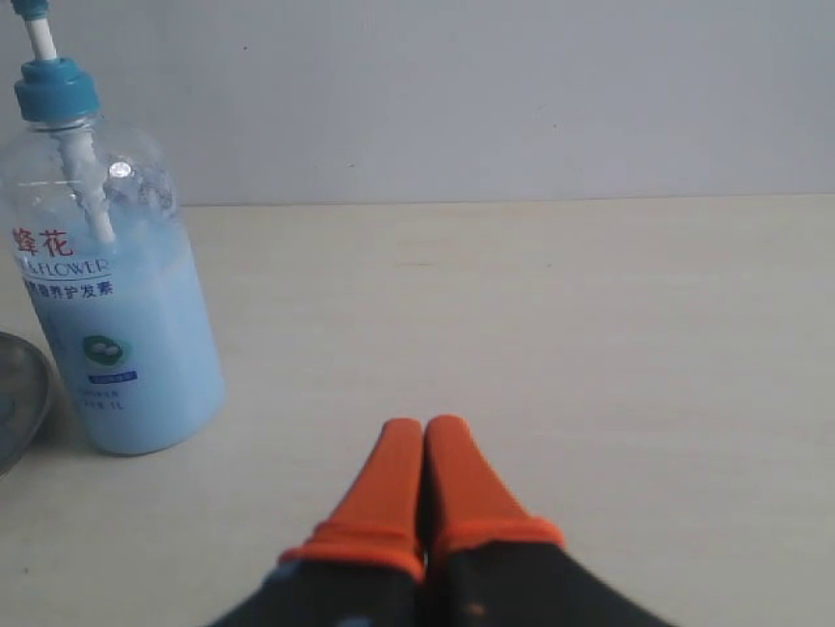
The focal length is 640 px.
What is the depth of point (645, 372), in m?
0.428
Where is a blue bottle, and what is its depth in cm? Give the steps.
Position in the image: (119, 301)
Edges: (29, 62), (182, 441)
Apparent size = sqrt((182 - 29)^2 + (441 - 62)^2) = 409 px
Physical size ≈ 22.0 cm
Distance from the camera = focal length * physical size / apparent size = 640 * 22.0 / 409 = 34.4 cm
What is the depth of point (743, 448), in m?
0.367
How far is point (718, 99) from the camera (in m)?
0.608
